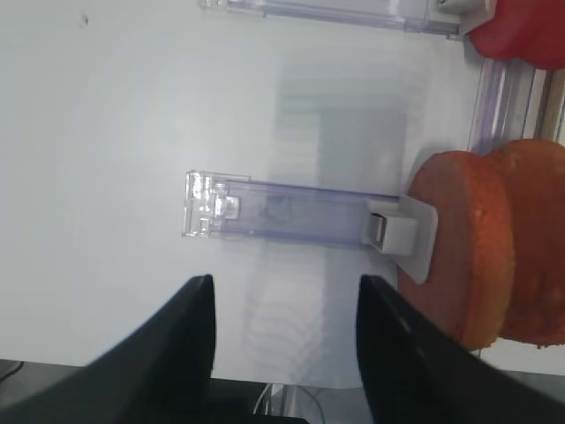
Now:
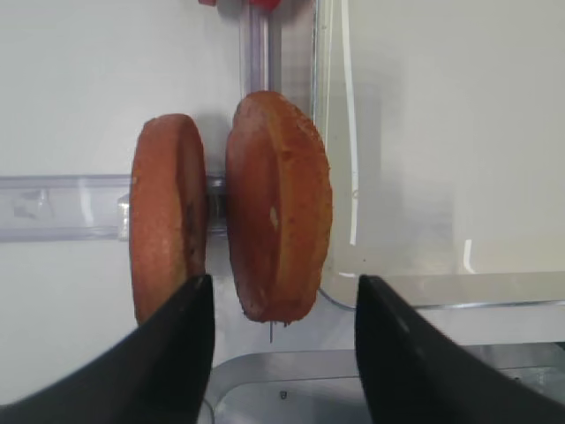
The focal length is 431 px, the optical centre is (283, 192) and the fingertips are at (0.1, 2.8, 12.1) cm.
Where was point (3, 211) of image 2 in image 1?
[249, 210]
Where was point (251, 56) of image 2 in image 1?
[487, 99]
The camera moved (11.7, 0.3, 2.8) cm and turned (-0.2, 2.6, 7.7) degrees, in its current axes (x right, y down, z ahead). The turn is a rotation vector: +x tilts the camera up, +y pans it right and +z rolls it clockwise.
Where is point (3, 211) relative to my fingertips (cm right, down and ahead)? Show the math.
In image 1: (249, 210)
Lens distortion: small
With the camera's turn undone = (249, 210) rotated by (0.2, -2.6, -7.7) degrees = (232, 214)
Disparity in x = 232 - 3 = 229 px
Pixels from centre = 232 - 283 = -51 px
Depth = (focal length * move right - pixels from centre * move ahead) / disparity = (431 * 11.7 - (-51) * 2.8) / 229 = (5042.7 - (-142.8)) / 229 = 5185.5 / 229 = 22.6 cm
Right of the camera ≈ -14.5 cm
Down from the camera ≈ 1.0 cm
Offset = (right, down, depth) - fingertips = (-14.5, 1.0, 22.6) - (0.1, 2.8, 12.1) = (-14.6, -1.8, 10.5) cm
Is that point where the fingertips would close? no
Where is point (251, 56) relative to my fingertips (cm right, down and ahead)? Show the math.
In image 1: (487, 99)
Lens distortion: small
With the camera's turn undone = (487, 99) rotated by (0.2, -2.6, -7.7) degrees = (450, 75)
Disparity in x = 450 - 251 = 199 px
Pixels from centre = 450 - 283 = 167 px
Depth = (focal length * move right - pixels from centre * move ahead) / disparity = (431 * 11.7 - 167 * 2.8) / 199 = (5042.7 - 467.6) / 199 = 4575.1 / 199 = 23.0 cm
Right of the camera = (x - centre x) * depth / focal length = (251 - 283) * 23.0 / 431 = -1.7 cm
Down from the camera = (y - centre y) * depth / focal length = (56 - 192) * 23.0 / 431 = -7.3 cm
Offset = (right, down, depth) - fingertips = (-1.7, -7.3, 23.0) - (0.1, 2.8, 12.1) = (-1.8, -10.1, 10.9) cm
Is that point where the fingertips would close? no
